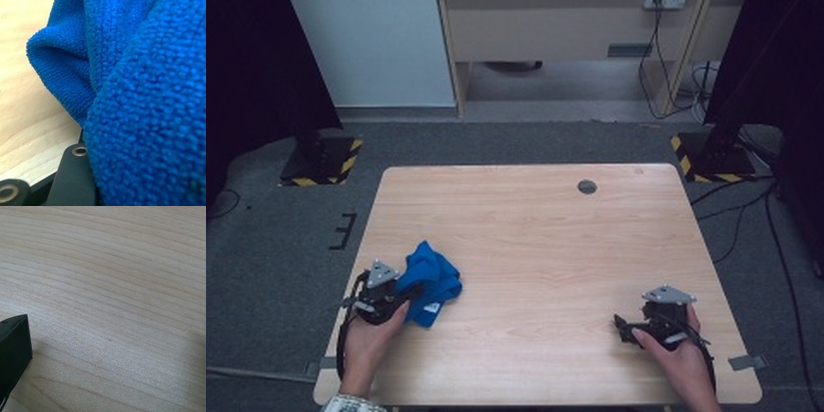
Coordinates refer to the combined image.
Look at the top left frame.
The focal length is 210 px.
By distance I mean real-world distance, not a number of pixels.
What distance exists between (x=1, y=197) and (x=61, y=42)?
2.82 inches

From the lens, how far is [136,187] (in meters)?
0.061

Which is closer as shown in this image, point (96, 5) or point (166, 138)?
point (166, 138)

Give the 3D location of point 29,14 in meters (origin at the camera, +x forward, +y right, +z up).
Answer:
(0.225, -0.076, 0.093)

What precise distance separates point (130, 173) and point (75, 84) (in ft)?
0.214

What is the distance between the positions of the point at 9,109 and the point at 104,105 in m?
0.115

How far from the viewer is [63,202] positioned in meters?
0.062

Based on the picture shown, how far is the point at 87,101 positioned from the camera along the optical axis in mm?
111

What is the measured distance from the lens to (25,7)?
232 millimetres

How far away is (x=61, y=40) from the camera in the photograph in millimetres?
105

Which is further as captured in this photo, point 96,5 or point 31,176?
point 31,176

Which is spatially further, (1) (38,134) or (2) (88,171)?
(1) (38,134)

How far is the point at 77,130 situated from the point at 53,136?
17 mm

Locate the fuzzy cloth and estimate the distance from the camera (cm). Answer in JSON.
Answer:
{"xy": [193, 116], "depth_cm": 5.5}

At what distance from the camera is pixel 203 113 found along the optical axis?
54mm

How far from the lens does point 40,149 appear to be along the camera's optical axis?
0.476 ft

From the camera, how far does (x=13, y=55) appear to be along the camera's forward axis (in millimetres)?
193

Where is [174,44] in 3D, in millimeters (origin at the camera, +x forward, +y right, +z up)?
(62, 21, 17)
